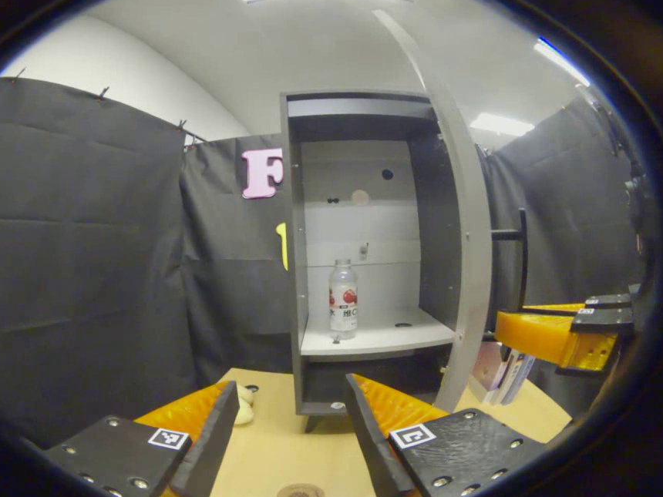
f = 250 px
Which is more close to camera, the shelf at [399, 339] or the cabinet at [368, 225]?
the shelf
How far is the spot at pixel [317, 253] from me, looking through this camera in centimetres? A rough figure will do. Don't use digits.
seventy-six centimetres
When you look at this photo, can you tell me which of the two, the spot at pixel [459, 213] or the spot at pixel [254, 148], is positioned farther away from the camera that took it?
the spot at pixel [254, 148]
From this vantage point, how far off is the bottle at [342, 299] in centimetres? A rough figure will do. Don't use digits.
fifty-three centimetres
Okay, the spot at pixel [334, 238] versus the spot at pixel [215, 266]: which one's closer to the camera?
the spot at pixel [334, 238]
